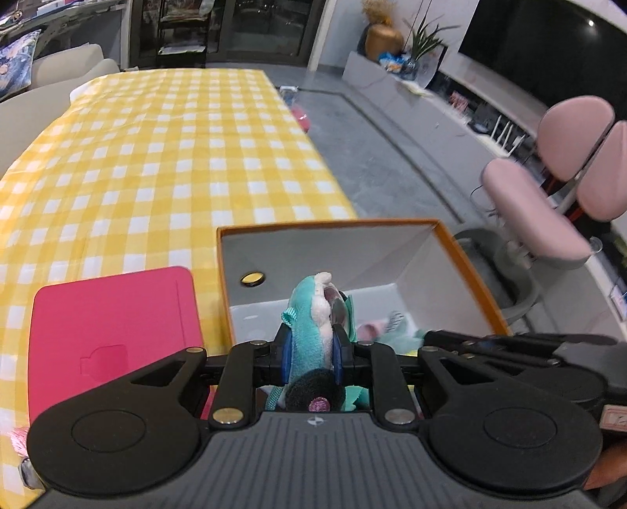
> Does point (290, 280) or point (383, 185) sit farther from the camera?
[A] point (290, 280) [B] point (383, 185)
[B]
> Quick one: depth of point (258, 200)?
[A] 38.6 centimeters [B] 74.3 centimeters
[A]
> Camera-to-point (509, 46) range?
[A] 96.2 centimeters [B] 190.7 centimeters [C] 378.1 centimeters
[A]
> Depth estimate for point (468, 225), please.
[A] 42.2 centimeters [B] 102.1 centimeters [C] 27.1 centimeters [D] 65.7 centimeters
[B]
> Tell me the distance between point (383, 185) and point (290, 280).
[A] 41.8 centimeters [B] 108.0 centimeters [C] 173.5 centimeters [D] 67.2 centimeters
[B]
> Estimate the camera's range to point (343, 90).
[A] 204.2 centimeters [B] 95.0 centimeters
[A]
